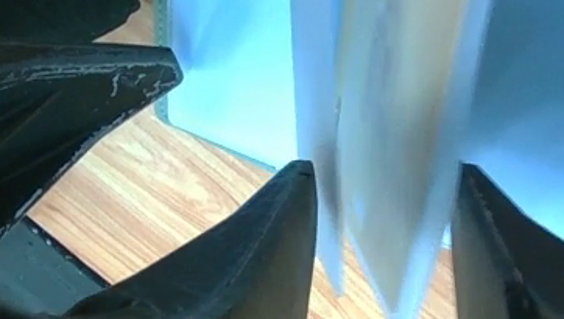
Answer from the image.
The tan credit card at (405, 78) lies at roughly 13.2 cm from the camera.
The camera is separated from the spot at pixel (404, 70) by 13.2 cm.
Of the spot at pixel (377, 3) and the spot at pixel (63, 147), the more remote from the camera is the spot at pixel (63, 147).
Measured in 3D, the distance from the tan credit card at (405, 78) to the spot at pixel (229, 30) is 7.3 cm.
